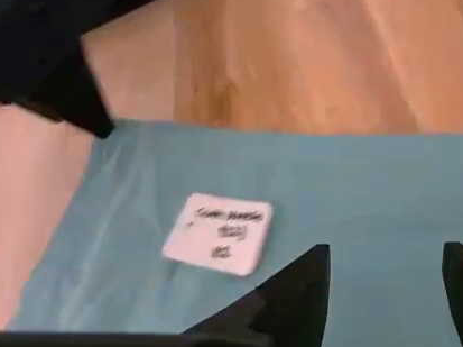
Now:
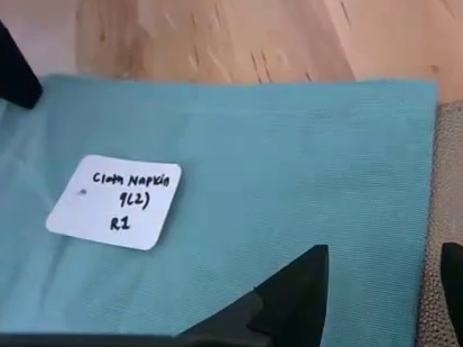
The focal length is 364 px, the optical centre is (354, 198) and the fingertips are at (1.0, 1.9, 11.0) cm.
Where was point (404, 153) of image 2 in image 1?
out of view
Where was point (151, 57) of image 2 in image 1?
[239, 107]
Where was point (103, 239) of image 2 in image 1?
[209, 265]
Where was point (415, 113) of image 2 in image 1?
out of view
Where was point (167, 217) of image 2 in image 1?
[262, 247]
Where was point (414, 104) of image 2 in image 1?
out of view
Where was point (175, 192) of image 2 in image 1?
[268, 226]
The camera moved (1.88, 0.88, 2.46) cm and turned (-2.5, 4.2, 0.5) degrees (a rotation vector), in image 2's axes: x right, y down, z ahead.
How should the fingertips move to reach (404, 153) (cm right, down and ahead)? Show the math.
Match in image 1: out of view, so can't triangulate
Estimated depth: about 13.3 cm
Right of the camera = (x - centre x) * depth / focal length = (404 - 354) * 13.3 / 364 = 1.8 cm
Down from the camera = (y - centre y) * depth / focal length = (153 - 198) * 13.3 / 364 = -1.6 cm
From the fingertips = (right, down, depth) - fingertips = (1.8, -1.6, 13.3) - (1.0, 1.9, 11.0) = (0.8, -3.5, 2.3) cm
Is that point where the fingertips would close? no
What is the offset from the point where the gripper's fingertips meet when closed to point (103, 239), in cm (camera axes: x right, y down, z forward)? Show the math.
Match in image 1: (209, 265)
Lens distortion: small
With the camera's turn undone = (209, 265) rotated by (2.5, -4.2, -0.5) degrees = (179, 252)
Disparity in x = 179 - 103 = 76 px
Pixels from centre = 179 - 354 = -175 px
Depth = (focal length * move right - pixels from centre * move ahead) / disparity = (364 * 1.88 - (-175) * 2.46) / 76 = (684.32 - (-430.5)) / 76 = 1114.82 / 76 = 14.7 cm
Right of the camera = (x - centre x) * depth / focal length = (103 - 354) * 14.7 / 364 = -10.1 cm
Down from the camera = (y - centre y) * depth / focal length = (239 - 198) * 14.7 / 364 = 1.7 cm
From the fingertips = (right, down, depth) - fingertips = (-10.1, 1.7, 14.7) - (1.0, 1.9, 11.0) = (-11.1, -0.2, 3.7) cm
Is that point where the fingertips would close? no
